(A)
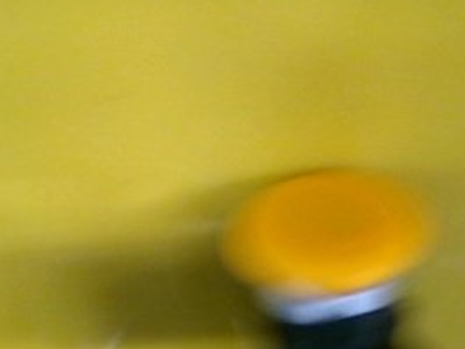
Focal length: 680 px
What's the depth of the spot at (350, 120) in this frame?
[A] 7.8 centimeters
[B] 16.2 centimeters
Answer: B
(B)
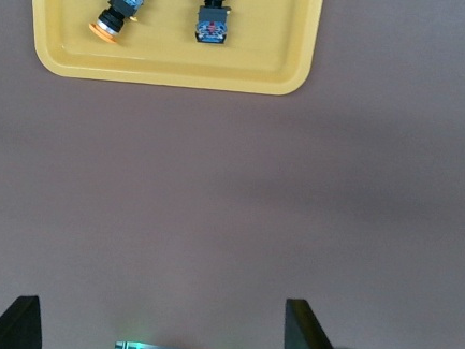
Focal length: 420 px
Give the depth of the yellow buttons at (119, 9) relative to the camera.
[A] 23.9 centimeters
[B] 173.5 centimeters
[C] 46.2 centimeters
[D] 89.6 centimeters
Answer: C
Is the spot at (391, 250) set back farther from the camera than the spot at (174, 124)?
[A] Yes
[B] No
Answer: A
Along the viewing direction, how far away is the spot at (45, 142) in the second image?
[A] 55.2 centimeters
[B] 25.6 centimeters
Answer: A
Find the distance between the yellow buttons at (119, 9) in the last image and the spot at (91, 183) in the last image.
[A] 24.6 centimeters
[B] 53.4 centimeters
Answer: A
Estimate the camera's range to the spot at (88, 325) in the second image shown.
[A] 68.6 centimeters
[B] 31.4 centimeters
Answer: A
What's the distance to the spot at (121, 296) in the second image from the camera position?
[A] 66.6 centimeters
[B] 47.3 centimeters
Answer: A
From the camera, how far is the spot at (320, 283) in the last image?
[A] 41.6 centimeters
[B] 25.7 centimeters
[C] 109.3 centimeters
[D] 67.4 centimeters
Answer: D
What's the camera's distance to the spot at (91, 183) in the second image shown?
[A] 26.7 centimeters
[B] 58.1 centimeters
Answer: B
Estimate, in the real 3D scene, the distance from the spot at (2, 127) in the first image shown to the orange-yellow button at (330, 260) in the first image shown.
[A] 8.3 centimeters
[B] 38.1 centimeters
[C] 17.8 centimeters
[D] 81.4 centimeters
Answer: A
